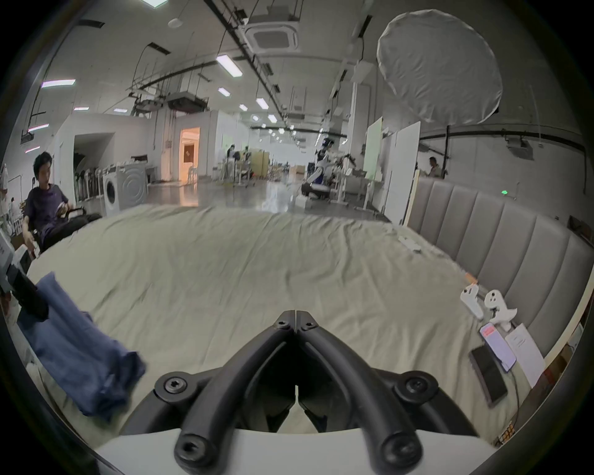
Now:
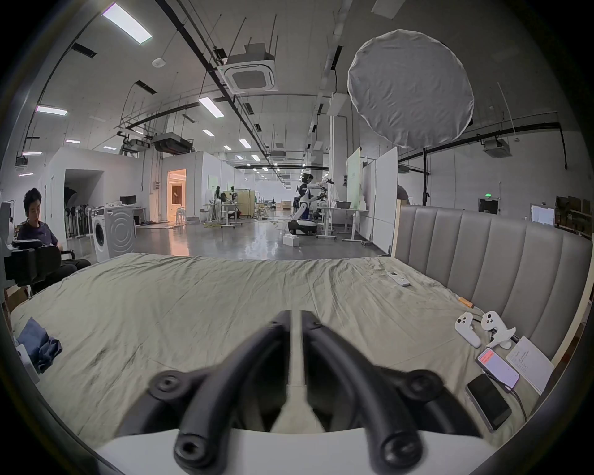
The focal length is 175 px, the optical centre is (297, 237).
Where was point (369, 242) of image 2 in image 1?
[381, 214]
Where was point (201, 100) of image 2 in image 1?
[219, 59]
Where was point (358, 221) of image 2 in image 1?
[372, 191]
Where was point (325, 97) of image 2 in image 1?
[350, 63]
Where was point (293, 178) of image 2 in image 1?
[309, 142]
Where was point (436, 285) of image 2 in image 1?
[445, 257]
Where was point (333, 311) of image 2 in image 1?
[347, 261]
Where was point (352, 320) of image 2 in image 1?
[366, 271]
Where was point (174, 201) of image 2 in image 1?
[186, 160]
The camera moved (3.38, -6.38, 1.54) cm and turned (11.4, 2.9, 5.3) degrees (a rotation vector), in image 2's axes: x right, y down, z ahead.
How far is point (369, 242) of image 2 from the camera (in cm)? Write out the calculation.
Same point in image 1: (381, 214)
Lens distortion: too large to triangulate
Estimated depth ≈ 352.6 cm
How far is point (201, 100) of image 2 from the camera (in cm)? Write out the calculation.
Same point in image 1: (219, 59)
Lens distortion: too large to triangulate
Estimated depth ≈ 298.3 cm
